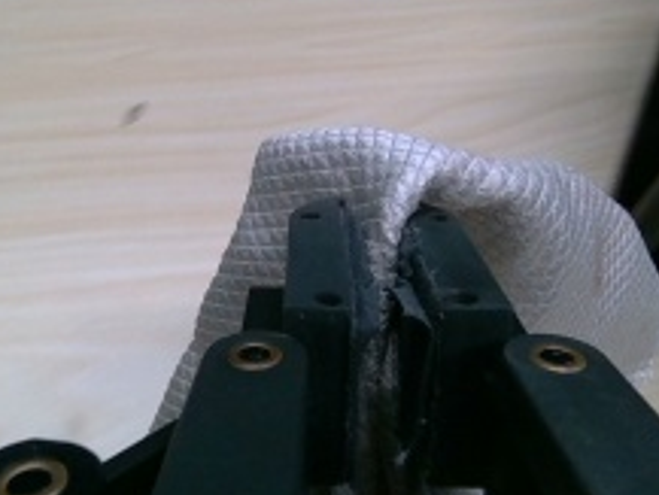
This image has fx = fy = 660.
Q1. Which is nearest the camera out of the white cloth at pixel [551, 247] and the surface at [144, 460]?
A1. Should be the surface at [144, 460].

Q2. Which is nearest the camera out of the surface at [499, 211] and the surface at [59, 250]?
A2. Should be the surface at [499, 211].

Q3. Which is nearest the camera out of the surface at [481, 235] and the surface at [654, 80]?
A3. Should be the surface at [481, 235].

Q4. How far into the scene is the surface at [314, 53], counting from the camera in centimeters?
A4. Maybe 34.2 cm.

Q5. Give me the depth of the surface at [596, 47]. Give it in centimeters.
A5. It's 37.5 cm away.

